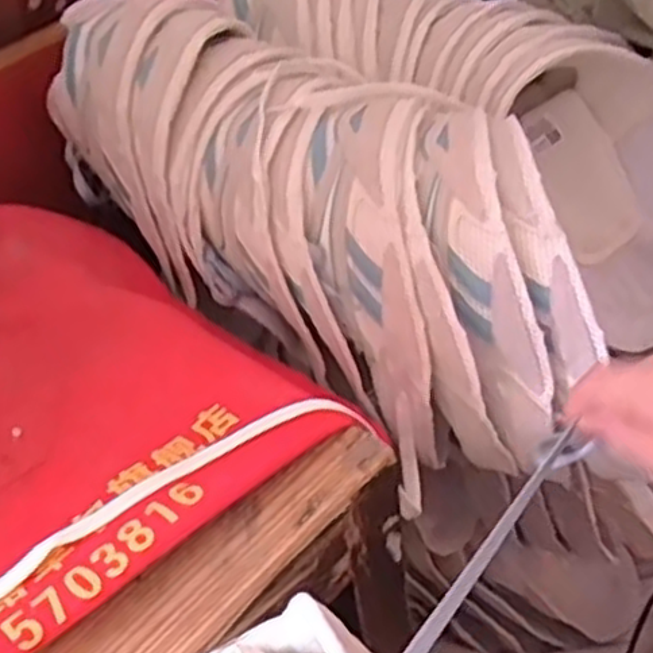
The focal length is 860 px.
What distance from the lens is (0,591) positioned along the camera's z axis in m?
0.39

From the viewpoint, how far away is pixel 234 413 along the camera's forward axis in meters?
0.46

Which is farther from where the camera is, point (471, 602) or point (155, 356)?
point (471, 602)

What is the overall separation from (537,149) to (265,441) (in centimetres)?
36.7

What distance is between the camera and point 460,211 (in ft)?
1.61

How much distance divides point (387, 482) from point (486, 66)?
31.9 centimetres

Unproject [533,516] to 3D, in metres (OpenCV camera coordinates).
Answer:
(0.163, 0.149, 0.666)

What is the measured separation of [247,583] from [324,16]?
43.0 centimetres

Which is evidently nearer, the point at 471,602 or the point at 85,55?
the point at 85,55

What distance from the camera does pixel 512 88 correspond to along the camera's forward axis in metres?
0.59

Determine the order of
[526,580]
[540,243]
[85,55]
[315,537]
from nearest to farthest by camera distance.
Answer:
[315,537] → [540,243] → [85,55] → [526,580]

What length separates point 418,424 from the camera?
20.76 inches

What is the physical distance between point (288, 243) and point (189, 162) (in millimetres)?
91

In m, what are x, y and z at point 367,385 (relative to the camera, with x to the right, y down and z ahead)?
(0.027, 0.038, 0.562)

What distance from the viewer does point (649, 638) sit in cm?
78.2

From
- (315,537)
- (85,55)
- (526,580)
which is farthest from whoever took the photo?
(526,580)

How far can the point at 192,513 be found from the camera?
40.6 centimetres

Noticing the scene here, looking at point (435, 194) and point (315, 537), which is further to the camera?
point (435, 194)

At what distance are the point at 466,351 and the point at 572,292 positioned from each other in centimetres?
6.8

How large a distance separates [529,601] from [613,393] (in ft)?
1.37

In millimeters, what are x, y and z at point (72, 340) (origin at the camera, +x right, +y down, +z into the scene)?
(-146, 9, 504)

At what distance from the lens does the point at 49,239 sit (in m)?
0.57

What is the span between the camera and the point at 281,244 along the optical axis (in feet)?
1.74
